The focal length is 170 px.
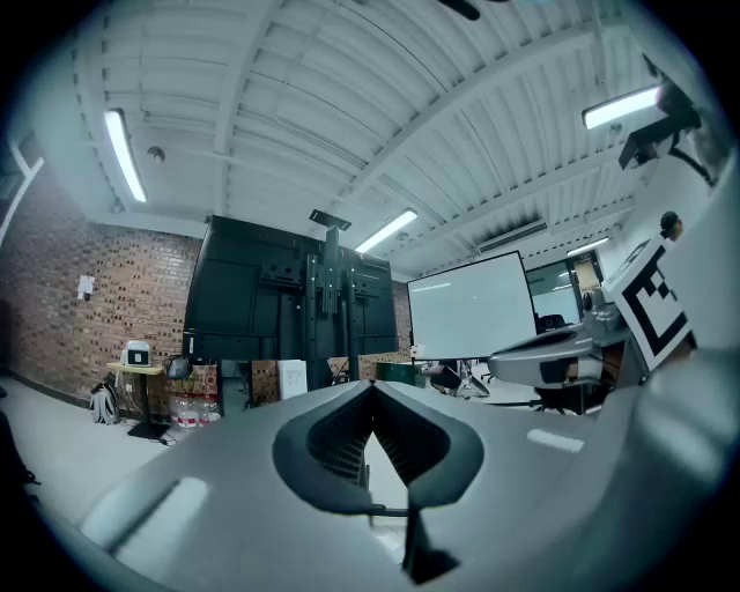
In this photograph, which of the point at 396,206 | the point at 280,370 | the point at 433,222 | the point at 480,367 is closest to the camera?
the point at 280,370

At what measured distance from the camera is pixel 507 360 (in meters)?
0.13

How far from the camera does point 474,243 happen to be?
132.27 inches

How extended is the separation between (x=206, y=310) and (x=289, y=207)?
215.6 centimetres

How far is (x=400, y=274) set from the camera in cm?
441.5

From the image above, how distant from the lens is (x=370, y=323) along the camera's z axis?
3.481 feet

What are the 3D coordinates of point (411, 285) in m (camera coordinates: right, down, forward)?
(0.483, -0.139, 1.972)

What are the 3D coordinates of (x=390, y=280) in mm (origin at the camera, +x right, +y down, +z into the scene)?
(157, -124, 1284)

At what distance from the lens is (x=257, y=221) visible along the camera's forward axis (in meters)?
2.34

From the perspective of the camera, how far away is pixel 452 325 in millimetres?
1572

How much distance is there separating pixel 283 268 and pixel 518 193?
3.05 m

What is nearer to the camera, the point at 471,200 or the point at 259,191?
the point at 259,191

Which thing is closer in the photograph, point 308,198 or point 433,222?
point 308,198

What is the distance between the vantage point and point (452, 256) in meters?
3.84

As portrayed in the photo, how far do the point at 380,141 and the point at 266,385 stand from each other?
3205mm

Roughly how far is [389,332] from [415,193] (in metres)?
1.99

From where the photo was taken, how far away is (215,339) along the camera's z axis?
0.56 metres

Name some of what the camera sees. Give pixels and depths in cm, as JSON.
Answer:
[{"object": "big dark screen", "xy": [289, 306], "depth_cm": 77.2}]
